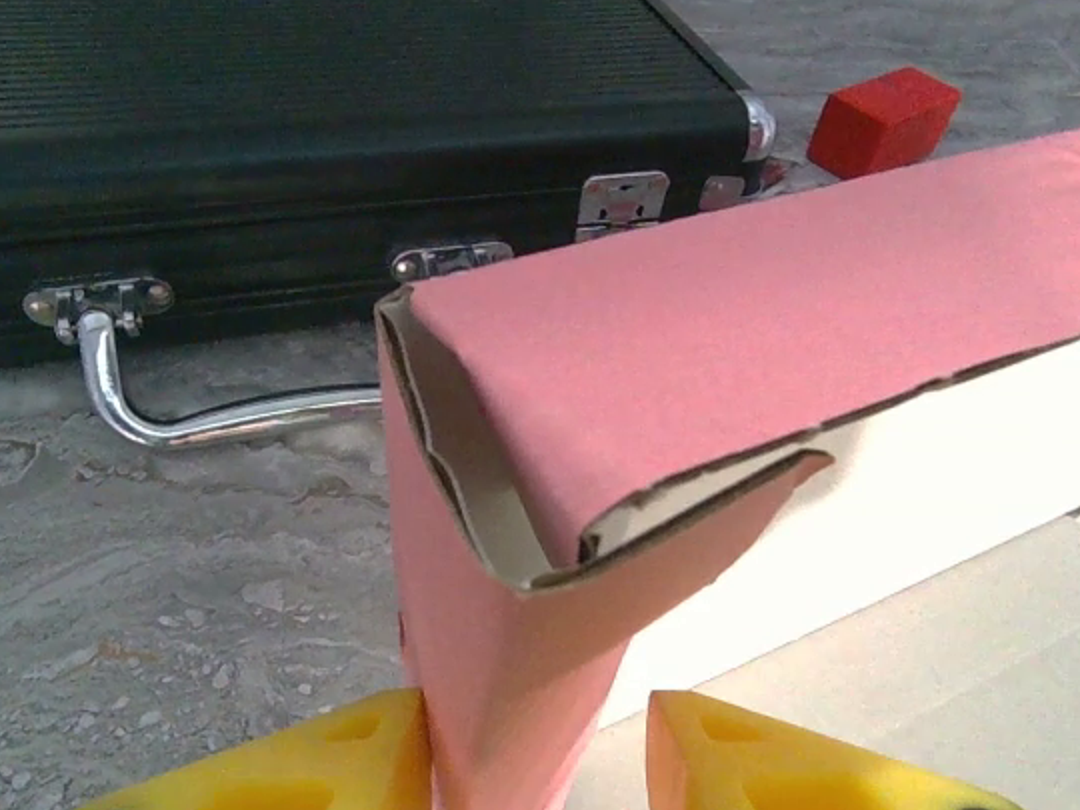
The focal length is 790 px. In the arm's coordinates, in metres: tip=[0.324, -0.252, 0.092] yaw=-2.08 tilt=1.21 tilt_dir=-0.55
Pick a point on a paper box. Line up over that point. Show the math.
Paper box: pixel (609, 409)
Going straight down, the gripper lands at: (538, 736)
Offset right in the image ~ -0.001 m
Offset up in the image ~ 0.003 m
Image right, in the arm's axes = (cos(yaw), sin(yaw)) = (cos(-2.08), sin(-2.08)) = (-0.487, -0.873)
Image up, in the arm's axes = (-sin(yaw), cos(yaw)) = (0.873, -0.487)
Move = offset right * image right + offset up * image up = -0.001 * (-0.487, -0.873) + 0.003 * (0.873, -0.487) = (0.003, -0.001) m
Target = tip + move = (0.324, -0.252) + (0.003, -0.001) = (0.327, -0.253) m
Length of the move = sqrt(0.003**2 + (-0.001)**2) = 0.003 m
Lined up before moving (within 0.02 m)? 0.003 < 0.02, so yes
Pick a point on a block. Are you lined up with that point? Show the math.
Block: pixel (881, 125)
Going straight down, the gripper lands at: (538, 736)
Offset right in the image ~ 0.142 m
Offset up in the image ~ 0.272 m
Image right, in the arm's axes = (cos(yaw), sin(yaw)) = (cos(-2.08), sin(-2.08)) = (-0.487, -0.873)
Image up, in the arm's axes = (-sin(yaw), cos(yaw)) = (0.873, -0.487)
Move = offset right * image right + offset up * image up = 0.142 * (-0.487, -0.873) + 0.272 * (0.873, -0.487) = (0.168, -0.256) m
Target = tip + move = (0.324, -0.252) + (0.168, -0.256) = (0.492, -0.508) m
Length of the move = sqrt(0.168**2 + (-0.256)**2) = 0.306 m
Lined up (within 0.02 m)? 0.306 >= 0.02, so no
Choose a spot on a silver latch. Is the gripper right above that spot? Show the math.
Silver latch: pixel (619, 201)
Going straight down, the gripper lands at: (538, 736)
Offset right in the image ~ 0.026 m
Offset up in the image ~ 0.169 m
Image right, in the arm's axes = (cos(yaw), sin(yaw)) = (cos(-2.08), sin(-2.08)) = (-0.487, -0.873)
Image up, in the arm's axes = (-sin(yaw), cos(yaw)) = (0.873, -0.487)
Move = offset right * image right + offset up * image up = 0.026 * (-0.487, -0.873) + 0.169 * (0.873, -0.487) = (0.135, -0.105) m
Target = tip + move = (0.324, -0.252) + (0.135, -0.105) = (0.459, -0.357) m
Length of the move = sqrt(0.135**2 + (-0.105)**2) = 0.171 m
Lined up (within 0.02 m)? 0.171 >= 0.02, so no
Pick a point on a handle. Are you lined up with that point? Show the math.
Handle: pixel (285, 411)
Going straight down, the gripper lands at: (538, 736)
Offset right in the image ~ -0.062 m
Offset up in the image ~ 0.111 m
Image right, in the arm's axes = (cos(yaw), sin(yaw)) = (cos(-2.08), sin(-2.08)) = (-0.487, -0.873)
Image up, in the arm's axes = (-sin(yaw), cos(yaw)) = (0.873, -0.487)
Move = offset right * image right + offset up * image up = -0.062 * (-0.487, -0.873) + 0.111 * (0.873, -0.487) = (0.127, 0.000) m
Target = tip + move = (0.324, -0.252) + (0.127, 0.000) = (0.451, -0.252) m
Length of the move = sqrt(0.127**2 + 0.000**2) = 0.127 m
Lined up (within 0.02 m)? 0.127 >= 0.02, so no
